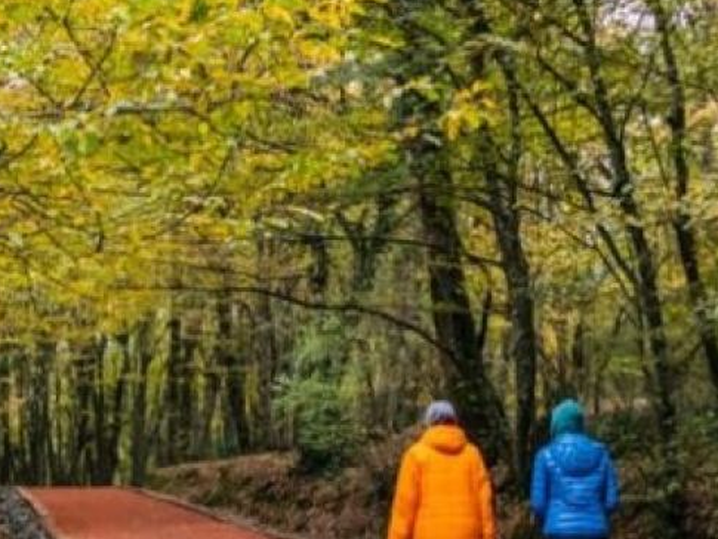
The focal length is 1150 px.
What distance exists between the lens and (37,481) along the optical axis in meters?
37.8

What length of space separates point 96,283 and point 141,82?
8.50ft

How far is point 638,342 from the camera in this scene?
11929mm

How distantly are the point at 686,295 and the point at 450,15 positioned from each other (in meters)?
3.34

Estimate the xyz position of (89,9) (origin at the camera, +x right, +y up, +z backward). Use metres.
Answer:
(-1.14, 1.10, -4.75)

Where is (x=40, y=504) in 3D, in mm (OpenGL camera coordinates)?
(-6849, -5094, -24238)

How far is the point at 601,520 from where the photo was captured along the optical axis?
7.72 metres

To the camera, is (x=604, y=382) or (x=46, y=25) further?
(x=604, y=382)

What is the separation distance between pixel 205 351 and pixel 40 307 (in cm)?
2023

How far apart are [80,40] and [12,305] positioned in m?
4.26

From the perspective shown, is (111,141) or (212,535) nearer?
(111,141)

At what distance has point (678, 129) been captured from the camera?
10609 mm

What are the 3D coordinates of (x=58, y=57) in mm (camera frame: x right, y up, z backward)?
(-1331, 947, -4968)

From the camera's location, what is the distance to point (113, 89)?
4.84 meters

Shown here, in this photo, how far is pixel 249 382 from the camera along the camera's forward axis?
31074 mm

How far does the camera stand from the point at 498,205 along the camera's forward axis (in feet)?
37.8

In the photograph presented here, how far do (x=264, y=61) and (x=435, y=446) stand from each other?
11.4 feet

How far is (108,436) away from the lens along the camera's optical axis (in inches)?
1520

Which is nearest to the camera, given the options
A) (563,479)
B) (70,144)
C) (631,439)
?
(70,144)

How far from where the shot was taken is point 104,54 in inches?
188

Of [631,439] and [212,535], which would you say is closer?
[631,439]

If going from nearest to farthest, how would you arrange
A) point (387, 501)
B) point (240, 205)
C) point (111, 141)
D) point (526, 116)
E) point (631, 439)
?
point (111, 141) → point (240, 205) → point (526, 116) → point (631, 439) → point (387, 501)

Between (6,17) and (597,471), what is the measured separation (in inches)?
190
